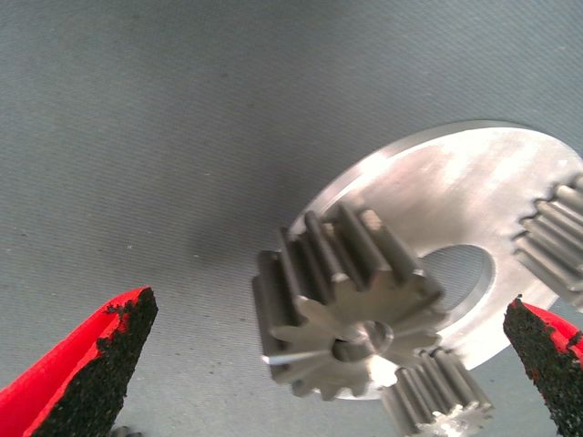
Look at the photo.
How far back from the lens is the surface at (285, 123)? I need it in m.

0.094

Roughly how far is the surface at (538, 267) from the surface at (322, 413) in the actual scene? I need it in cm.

12.6

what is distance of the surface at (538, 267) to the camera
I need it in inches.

4.9

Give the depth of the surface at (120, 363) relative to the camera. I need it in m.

0.078

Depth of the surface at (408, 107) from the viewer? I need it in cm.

10.0

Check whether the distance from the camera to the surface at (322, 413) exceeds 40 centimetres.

No.

